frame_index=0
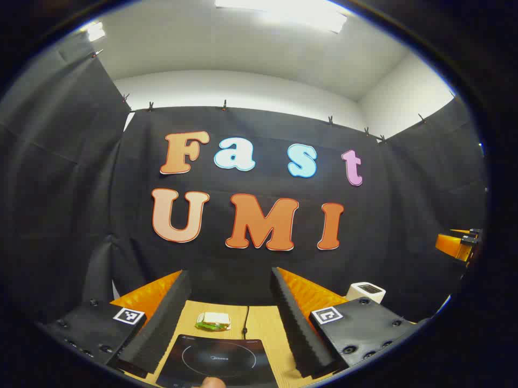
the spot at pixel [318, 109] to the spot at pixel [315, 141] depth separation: 54.5 centimeters.
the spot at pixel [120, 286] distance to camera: 60.9 centimeters.
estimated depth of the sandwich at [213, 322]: 48.6 centimeters.
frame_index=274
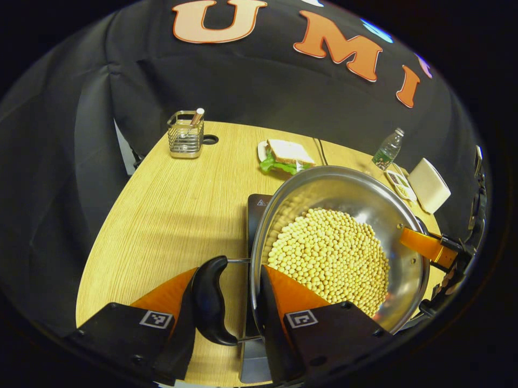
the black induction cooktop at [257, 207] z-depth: 25.3 centimeters.
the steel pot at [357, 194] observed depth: 24.6 centimeters.
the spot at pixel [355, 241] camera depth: 22.5 centimeters.
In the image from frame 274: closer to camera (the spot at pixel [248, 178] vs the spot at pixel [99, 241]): The spot at pixel [99, 241].
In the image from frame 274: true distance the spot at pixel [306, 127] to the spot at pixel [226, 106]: 33.8 centimeters.
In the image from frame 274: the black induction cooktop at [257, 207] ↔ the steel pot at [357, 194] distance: 16.4 centimeters.
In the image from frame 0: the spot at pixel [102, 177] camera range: 63.6 centimeters.
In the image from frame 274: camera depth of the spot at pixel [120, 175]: 56.0 centimeters.
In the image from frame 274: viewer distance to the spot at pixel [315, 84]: 50.6 centimeters.
